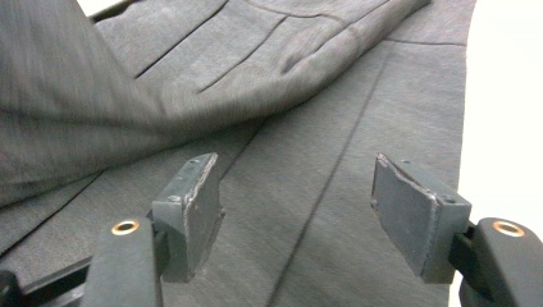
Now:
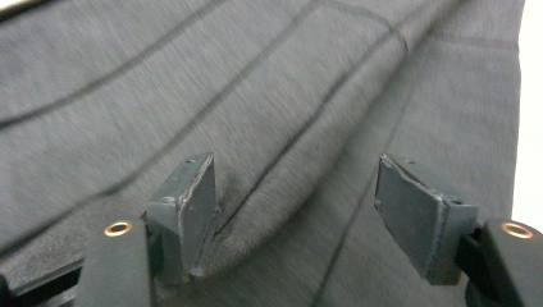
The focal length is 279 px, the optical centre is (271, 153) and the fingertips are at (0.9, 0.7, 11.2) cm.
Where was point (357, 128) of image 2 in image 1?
[324, 121]
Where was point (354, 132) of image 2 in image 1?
[320, 124]
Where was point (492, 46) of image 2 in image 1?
[443, 46]
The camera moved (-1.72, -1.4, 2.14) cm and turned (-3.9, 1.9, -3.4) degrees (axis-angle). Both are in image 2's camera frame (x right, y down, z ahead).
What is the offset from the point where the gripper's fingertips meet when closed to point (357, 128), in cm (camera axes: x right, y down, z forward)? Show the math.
Match in image 1: (324, 121)
Lens distortion: small
With the camera's turn undone = (324, 121) rotated by (3.9, -1.9, 3.4) degrees = (317, 105)
Parallax in x = 317 - 357 = -40 px
Pixels from centre = 317 - 271 = 46 px
Depth = (focal length * move right - pixels from centre * move ahead) / parallax = (279 * (-1.72) - 46 * 2.14) / (-40) = (-479.88 - 98.44) / (-40) = -578.32 / (-40) = 14.5 cm
Right of the camera = (x - centre x) * depth / focal length = (357 - 271) * 14.5 / 279 = 4.5 cm
Down from the camera = (y - centre y) * depth / focal length = (128 - 153) * 14.5 / 279 = -1.3 cm
Offset = (right, down, depth) - fingertips = (4.5, -1.3, 14.5) - (0.9, 0.7, 11.2) = (3.6, -2.0, 3.3) cm
If I closed now, would that point be between the fingertips? no
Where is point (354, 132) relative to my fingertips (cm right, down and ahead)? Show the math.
Match in image 1: (320, 124)
Lens distortion: small
With the camera's turn undone = (320, 124) rotated by (3.9, -1.9, 3.4) degrees = (313, 108)
Parallax in x = 313 - 354 = -41 px
Pixels from centre = 313 - 271 = 42 px
Depth = (focal length * move right - pixels from centre * move ahead) / parallax = (279 * (-1.72) - 42 * 2.14) / (-41) = (-479.88 - 89.88) / (-41) = -569.76 / (-41) = 13.9 cm
Right of the camera = (x - centre x) * depth / focal length = (354 - 271) * 13.9 / 279 = 4.1 cm
Down from the camera = (y - centre y) * depth / focal length = (132 - 153) * 13.9 / 279 = -1.0 cm
Offset = (right, down, depth) - fingertips = (4.1, -1.0, 13.9) - (0.9, 0.7, 11.2) = (3.2, -1.7, 2.7) cm
If I closed now, would that point be between the fingertips? no
